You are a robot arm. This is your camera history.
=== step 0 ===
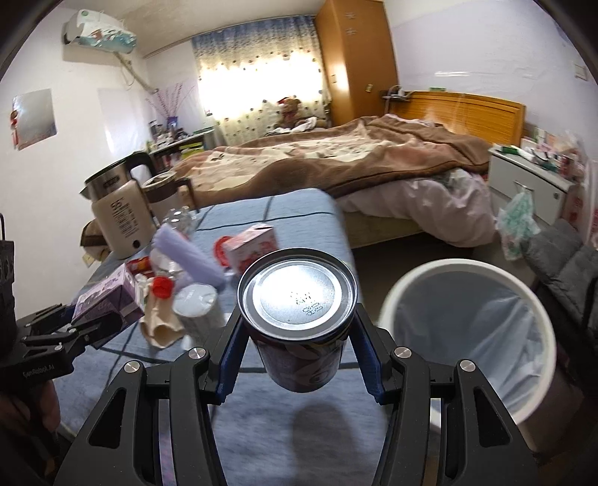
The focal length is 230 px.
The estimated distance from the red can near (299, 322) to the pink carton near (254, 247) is 0.232 meters.
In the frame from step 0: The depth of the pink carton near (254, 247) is 0.309 meters.
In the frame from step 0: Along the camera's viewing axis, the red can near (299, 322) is 0.087 meters out.
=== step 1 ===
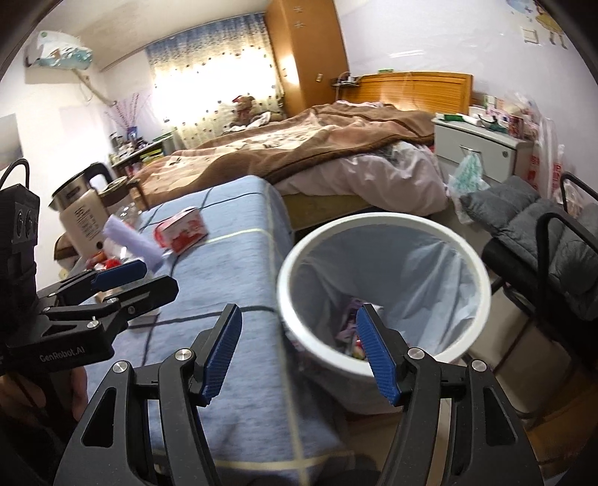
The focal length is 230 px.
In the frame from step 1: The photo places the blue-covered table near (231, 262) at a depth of 0.300 meters.
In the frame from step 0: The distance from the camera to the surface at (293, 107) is 2.307 meters.
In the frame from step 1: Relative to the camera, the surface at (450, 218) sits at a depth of 0.856 meters.
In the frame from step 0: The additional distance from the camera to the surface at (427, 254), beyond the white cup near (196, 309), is 0.840 meters.
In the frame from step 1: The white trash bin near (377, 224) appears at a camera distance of 0.323 meters.
